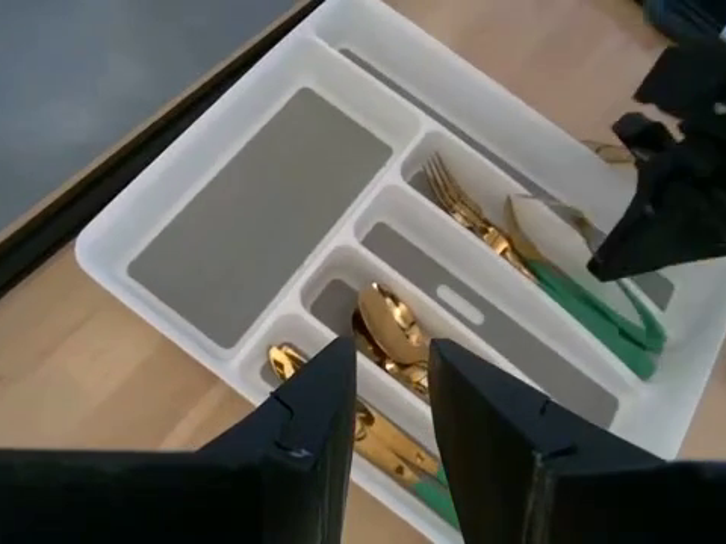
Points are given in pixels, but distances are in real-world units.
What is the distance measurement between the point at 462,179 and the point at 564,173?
0.299ft

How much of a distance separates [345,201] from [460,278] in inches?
4.20

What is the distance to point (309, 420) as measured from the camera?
68mm

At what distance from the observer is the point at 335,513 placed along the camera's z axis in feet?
0.254

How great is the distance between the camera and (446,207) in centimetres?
39.3

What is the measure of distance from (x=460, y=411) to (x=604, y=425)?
1.134 ft

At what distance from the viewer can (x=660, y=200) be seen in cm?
30.7

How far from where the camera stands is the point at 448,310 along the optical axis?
1.221 feet

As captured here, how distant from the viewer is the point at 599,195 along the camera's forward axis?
16.28 inches

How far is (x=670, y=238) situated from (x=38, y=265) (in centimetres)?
40.9

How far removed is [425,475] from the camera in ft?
1.062

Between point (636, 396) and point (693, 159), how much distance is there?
0.590 ft

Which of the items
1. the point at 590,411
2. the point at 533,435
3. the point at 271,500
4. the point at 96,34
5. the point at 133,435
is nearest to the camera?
the point at 271,500

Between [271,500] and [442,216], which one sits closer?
[271,500]

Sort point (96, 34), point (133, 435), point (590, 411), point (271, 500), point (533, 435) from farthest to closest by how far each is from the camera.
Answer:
point (96, 34) → point (590, 411) → point (133, 435) → point (533, 435) → point (271, 500)

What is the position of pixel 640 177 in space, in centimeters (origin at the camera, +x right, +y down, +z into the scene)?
(17.6, -6.0, 32.1)

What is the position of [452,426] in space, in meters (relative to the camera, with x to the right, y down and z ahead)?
(0.015, 0.027, 0.086)

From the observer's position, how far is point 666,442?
343mm

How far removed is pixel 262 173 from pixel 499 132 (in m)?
0.203

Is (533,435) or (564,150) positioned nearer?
(533,435)

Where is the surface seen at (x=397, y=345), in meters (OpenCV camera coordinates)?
(0.022, 0.049, 0.331)

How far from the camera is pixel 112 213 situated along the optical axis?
0.295 m

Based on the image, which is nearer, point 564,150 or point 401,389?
point 401,389
